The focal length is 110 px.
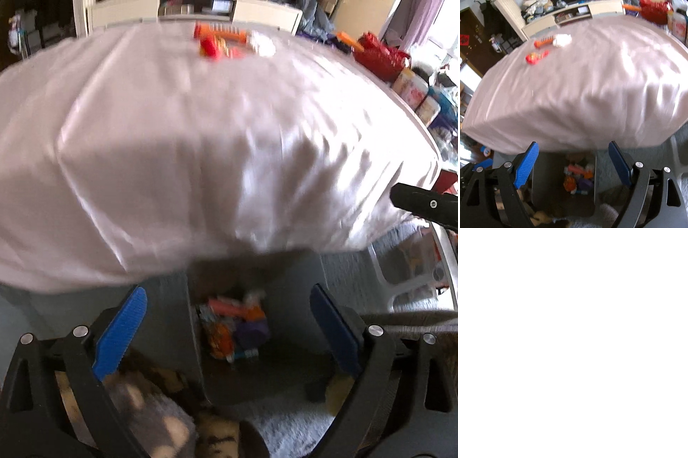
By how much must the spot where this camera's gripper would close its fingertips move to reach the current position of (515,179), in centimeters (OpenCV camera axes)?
(-4.2, 0.9, -6.9)

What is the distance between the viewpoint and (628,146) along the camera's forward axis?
0.318m

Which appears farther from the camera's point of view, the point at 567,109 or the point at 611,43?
the point at 611,43

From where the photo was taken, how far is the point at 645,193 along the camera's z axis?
40mm

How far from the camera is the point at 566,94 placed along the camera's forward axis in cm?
17.4

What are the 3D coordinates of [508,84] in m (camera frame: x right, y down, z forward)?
(-0.204, -0.093, 0.282)

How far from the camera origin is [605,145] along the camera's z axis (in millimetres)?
335

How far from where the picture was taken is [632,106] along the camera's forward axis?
6.80 inches

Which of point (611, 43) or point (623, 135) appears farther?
point (623, 135)

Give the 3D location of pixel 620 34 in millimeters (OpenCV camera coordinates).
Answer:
(136, -234, 230)

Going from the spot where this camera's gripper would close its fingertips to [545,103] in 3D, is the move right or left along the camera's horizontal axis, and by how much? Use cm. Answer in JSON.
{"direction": "left", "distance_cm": 5.0}

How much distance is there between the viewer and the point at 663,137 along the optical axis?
0.831 ft

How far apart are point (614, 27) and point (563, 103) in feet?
1.103

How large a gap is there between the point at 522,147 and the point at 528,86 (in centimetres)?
26.9

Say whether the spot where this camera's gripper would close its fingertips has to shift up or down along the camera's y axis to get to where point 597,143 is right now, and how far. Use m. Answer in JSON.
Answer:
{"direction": "down", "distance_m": 0.056}

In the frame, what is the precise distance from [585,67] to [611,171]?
433 millimetres

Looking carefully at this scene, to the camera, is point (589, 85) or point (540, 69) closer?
point (589, 85)

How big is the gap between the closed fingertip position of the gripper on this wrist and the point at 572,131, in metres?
0.137

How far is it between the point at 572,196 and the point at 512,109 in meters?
0.435

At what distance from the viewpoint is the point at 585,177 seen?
0.405 meters

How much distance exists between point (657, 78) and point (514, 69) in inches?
16.09

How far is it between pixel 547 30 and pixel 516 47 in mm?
903

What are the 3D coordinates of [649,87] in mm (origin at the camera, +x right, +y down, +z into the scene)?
(122, -44, 139)

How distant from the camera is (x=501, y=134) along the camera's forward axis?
0.981 ft

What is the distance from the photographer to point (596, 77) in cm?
17.1

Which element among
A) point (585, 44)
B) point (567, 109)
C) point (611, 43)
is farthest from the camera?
point (585, 44)

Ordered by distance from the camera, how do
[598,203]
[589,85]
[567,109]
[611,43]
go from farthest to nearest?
1. [598,203]
2. [611,43]
3. [567,109]
4. [589,85]
